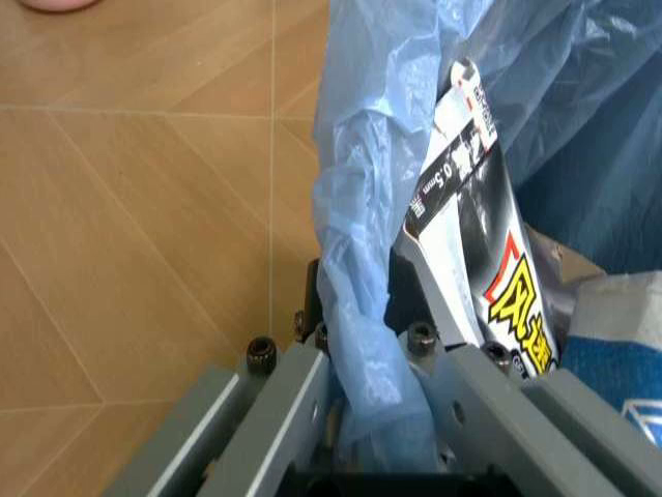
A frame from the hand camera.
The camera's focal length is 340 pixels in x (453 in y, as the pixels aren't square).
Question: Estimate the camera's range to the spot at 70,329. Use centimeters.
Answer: approximately 44.1 cm

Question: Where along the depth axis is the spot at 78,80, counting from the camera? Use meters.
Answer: approximately 0.630 m

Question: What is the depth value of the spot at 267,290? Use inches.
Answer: approximately 19.8 in

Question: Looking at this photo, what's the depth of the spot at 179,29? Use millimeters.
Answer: approximately 733 mm

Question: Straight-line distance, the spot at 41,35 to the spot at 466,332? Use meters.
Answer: approximately 0.901 m

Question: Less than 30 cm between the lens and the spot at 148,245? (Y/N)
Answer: N

